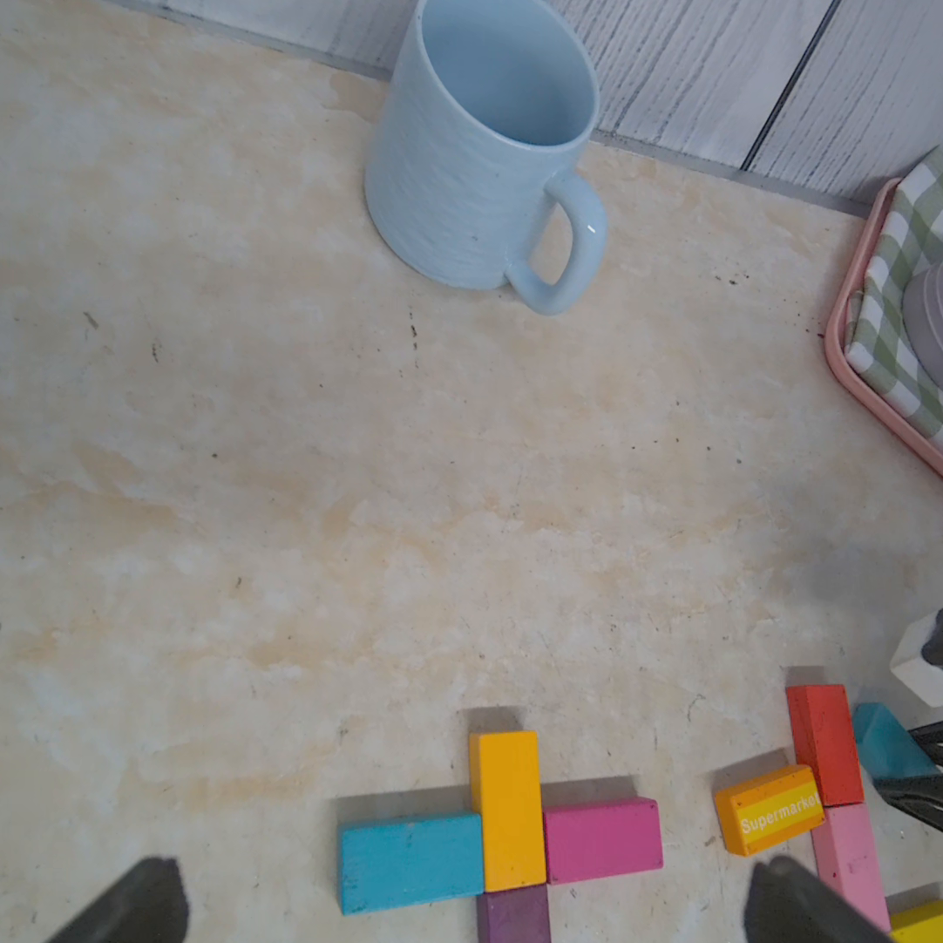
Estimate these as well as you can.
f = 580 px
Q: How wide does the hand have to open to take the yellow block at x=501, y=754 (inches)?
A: 1.1 inches
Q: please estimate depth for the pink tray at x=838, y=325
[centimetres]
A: 40.9 centimetres
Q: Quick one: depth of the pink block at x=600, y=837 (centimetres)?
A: 26.6 centimetres
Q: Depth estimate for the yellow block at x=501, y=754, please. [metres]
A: 0.260 metres
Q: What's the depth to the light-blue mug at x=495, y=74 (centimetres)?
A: 29.9 centimetres
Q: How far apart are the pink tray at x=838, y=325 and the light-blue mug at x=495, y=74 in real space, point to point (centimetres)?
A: 28.5 centimetres
